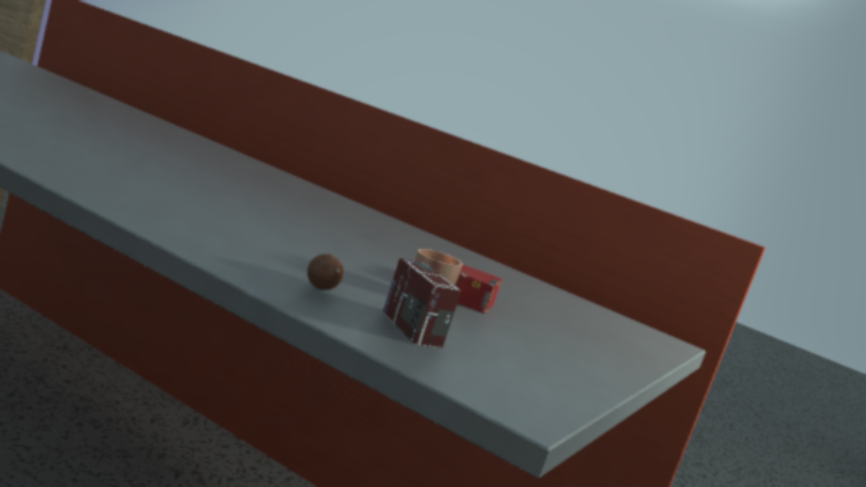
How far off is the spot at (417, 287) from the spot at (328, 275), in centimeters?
11.4
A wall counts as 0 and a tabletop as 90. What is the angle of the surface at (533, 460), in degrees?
0
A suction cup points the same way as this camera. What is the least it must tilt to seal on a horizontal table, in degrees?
79
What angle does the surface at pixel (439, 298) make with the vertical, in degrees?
0
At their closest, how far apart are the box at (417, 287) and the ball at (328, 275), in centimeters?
5.8
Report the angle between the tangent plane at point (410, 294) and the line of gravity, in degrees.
0
